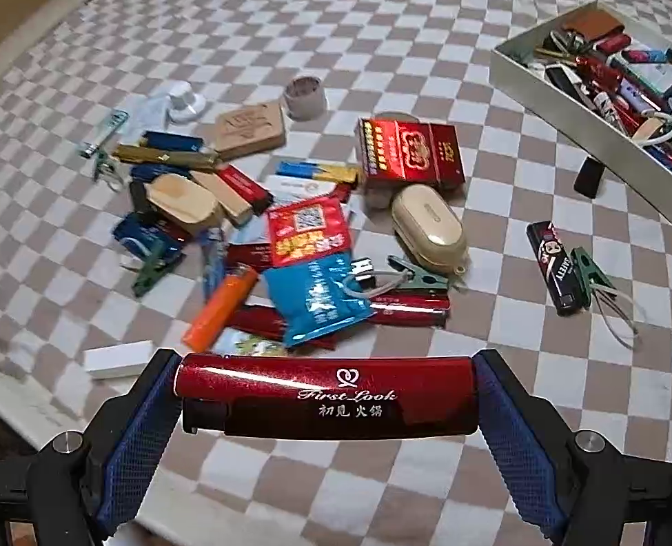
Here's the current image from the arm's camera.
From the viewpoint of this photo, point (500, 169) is 36.9 cm away.
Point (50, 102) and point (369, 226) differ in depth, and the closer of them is point (369, 226).
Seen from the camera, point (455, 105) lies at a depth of 42.0 cm.
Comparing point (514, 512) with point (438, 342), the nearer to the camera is point (514, 512).
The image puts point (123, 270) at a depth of 36.4 cm.
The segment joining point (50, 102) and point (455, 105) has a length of 60.0 cm.
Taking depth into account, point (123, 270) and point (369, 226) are 23.1 cm apart.
